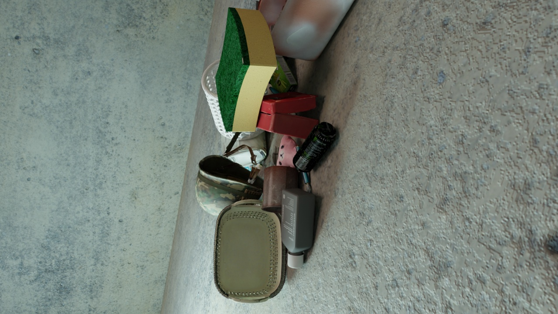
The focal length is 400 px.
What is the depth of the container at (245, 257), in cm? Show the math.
Endpoints: (249, 199), (249, 302)
True size ≈ 27.0 cm
Size in the image = 302 − 199 = 103 px
Depth = focal length × true size ÷ size in the image = 400 × 27.0 ÷ 103 = 104.9 cm
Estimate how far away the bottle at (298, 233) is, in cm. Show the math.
Endpoints: (298, 188), (295, 268)
True size ≈ 18.2 cm
Size in the image = √((298 − 295)² + (268 − 188)²) = 80 px
Depth = focal length × true size ÷ size in the image = 400 × 18.2 ÷ 80 = 91.0 cm
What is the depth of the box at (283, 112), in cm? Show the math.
Endpoints: (257, 121), (318, 121)
True size ≈ 15.3 cm
Size in the image = 318 − 257 = 61 px
Depth = focal length × true size ÷ size in the image = 400 × 15.3 ÷ 61 = 100.3 cm
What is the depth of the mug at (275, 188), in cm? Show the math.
Endpoints: (280, 165), (280, 213)
True size ≈ 12.1 cm
Size in the image = 213 − 165 = 48 px
Depth = focal length × true size ÷ size in the image = 400 × 12.1 ÷ 48 = 100.8 cm
